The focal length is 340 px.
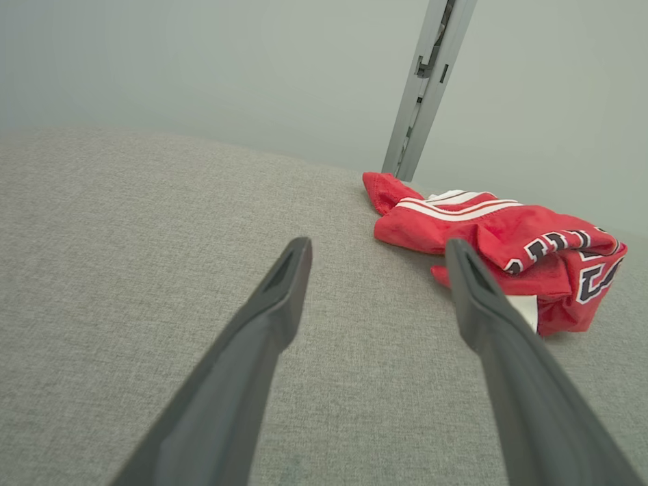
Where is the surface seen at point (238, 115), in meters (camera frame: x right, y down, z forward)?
(-0.171, -0.260, 0.688)

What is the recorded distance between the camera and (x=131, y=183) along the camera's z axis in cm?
32.2

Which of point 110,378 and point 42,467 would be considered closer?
point 42,467

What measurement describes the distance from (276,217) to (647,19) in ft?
2.643

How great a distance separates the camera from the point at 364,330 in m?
0.226

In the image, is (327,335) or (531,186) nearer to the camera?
(327,335)

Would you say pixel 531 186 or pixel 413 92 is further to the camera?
pixel 531 186

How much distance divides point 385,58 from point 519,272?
0.542 m

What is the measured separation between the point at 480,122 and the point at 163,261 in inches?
26.25

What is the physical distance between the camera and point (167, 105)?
26.95 inches

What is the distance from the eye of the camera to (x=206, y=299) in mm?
229

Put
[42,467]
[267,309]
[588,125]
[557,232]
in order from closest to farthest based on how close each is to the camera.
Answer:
[267,309], [42,467], [557,232], [588,125]

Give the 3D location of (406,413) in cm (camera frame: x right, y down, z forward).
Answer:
(4.7, 9.8, 18.8)

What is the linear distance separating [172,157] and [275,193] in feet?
0.418

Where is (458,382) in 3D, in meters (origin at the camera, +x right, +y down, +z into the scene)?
(0.086, 0.090, 0.205)

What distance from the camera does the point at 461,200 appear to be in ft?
0.978

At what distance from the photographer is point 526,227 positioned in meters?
0.226

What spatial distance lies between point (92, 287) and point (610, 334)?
1.299 feet

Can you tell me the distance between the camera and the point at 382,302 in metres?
0.246

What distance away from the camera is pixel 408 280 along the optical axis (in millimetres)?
269

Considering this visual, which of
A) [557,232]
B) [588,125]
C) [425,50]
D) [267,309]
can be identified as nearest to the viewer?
[267,309]

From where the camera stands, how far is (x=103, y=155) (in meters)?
0.362

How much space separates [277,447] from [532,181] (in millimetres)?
811
